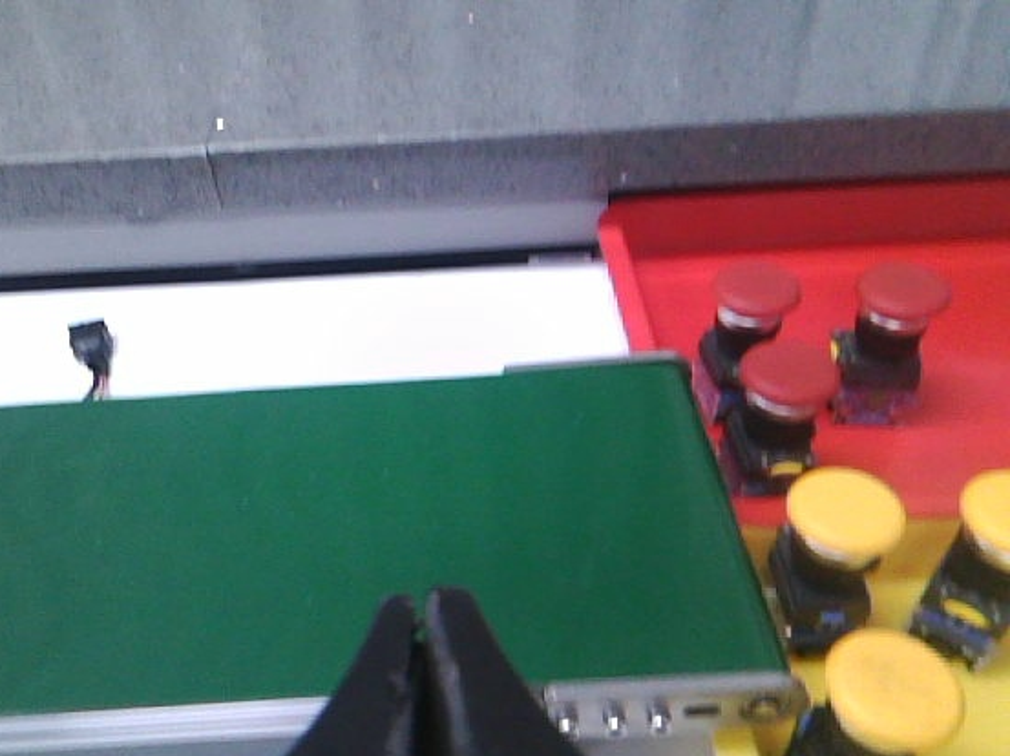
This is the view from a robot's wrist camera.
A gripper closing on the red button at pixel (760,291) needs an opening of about 4 centimetres.
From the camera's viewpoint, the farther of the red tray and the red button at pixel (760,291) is the red tray.
